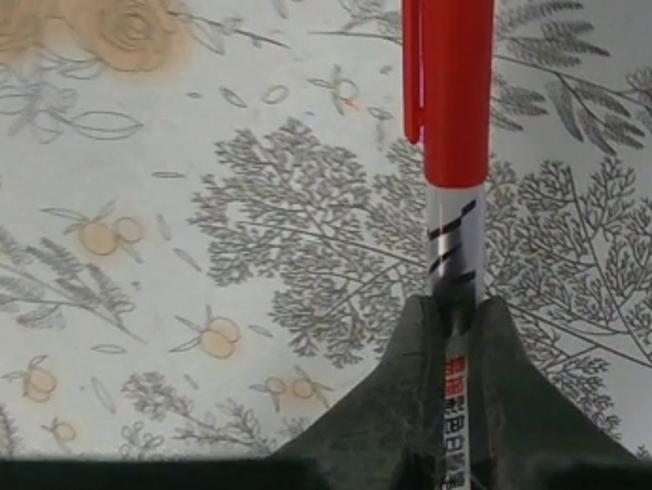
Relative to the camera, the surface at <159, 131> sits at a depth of 9.5 inches.
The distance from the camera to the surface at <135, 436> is 11.4 inches.
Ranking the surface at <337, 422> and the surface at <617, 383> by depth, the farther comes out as the surface at <617, 383>.
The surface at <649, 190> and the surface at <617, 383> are 2.4 inches apart.
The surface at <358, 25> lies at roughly 8.4 inches from the camera.
